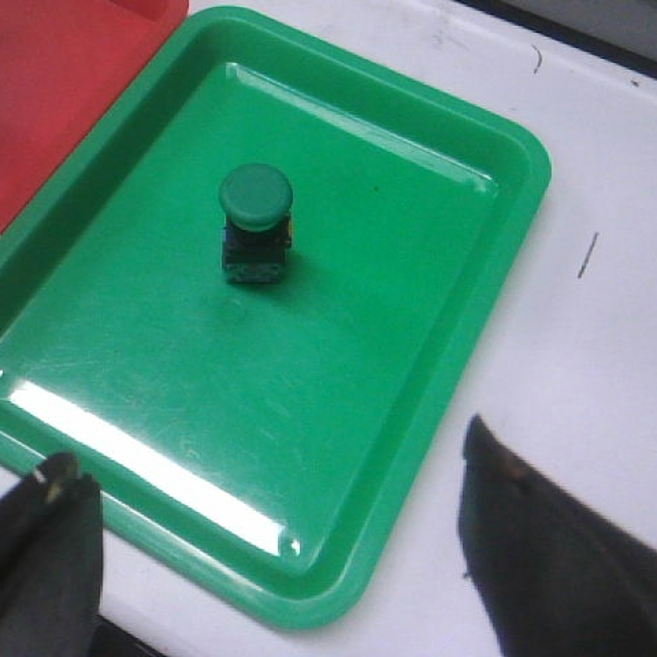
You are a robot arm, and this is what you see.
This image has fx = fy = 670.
**How wide does the hand have to open to take the green button? Tell me briefly.**
Somewhere near 4cm.

**Width of the green tray near (253, 423) please. Tell me briefly.**
26cm wide.

**Is the red tray near (34, 69) nearer the camera than the green button, or is it the reverse? Tell me briefly.**
Pretty sure it's the green button.

**How far from the camera would you say the green tray near (253, 423) is? Tell me briefly.**
About 36cm.

